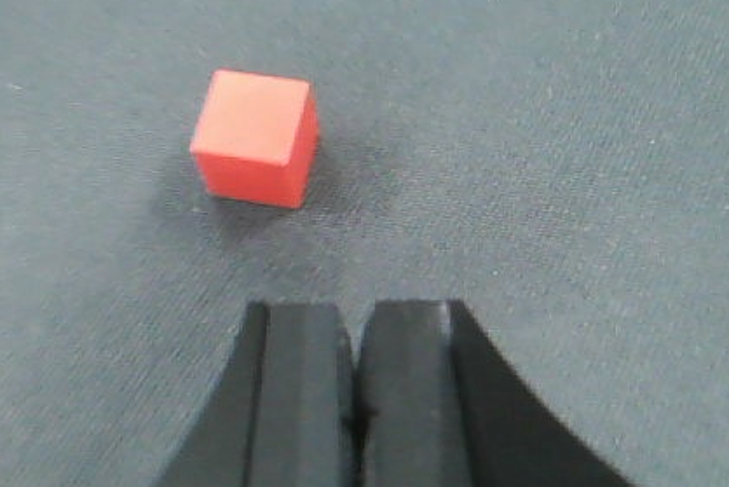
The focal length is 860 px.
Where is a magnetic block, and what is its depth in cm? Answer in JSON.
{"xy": [255, 137], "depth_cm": 29.4}
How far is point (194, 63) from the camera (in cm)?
35.5
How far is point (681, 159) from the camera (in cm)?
31.7
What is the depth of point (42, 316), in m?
0.301
